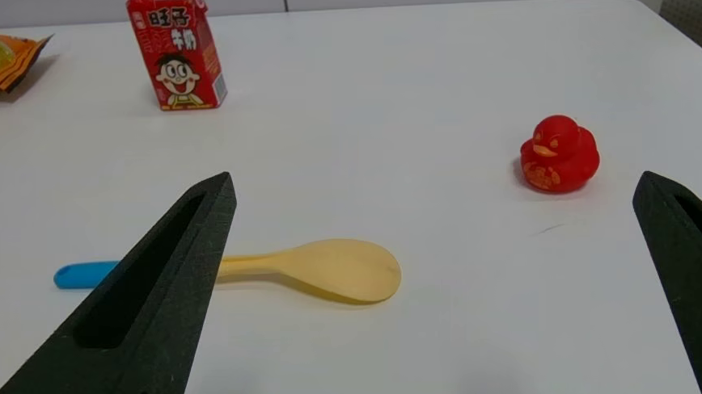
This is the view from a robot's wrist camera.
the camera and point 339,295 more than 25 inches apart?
no
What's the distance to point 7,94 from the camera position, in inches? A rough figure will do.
It's 19 inches away.
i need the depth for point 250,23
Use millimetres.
The camera is 602 millimetres from point 250,23.
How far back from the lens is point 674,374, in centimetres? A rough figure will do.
Maybe 21 centimetres.
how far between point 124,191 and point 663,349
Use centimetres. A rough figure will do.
Looks like 32 centimetres.
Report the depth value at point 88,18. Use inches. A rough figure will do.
That's 26 inches.
